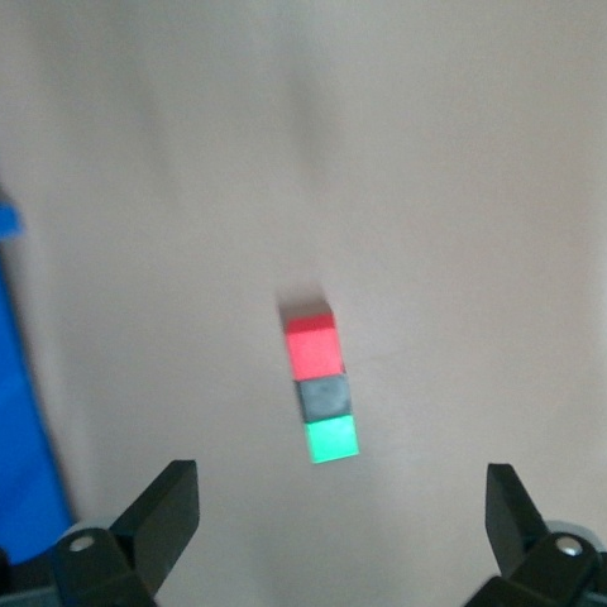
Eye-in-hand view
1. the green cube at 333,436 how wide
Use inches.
about 1.5 in
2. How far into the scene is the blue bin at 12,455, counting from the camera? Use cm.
about 31.3 cm
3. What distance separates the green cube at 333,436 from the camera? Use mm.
about 400 mm
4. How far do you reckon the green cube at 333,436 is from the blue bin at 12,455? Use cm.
about 21.8 cm
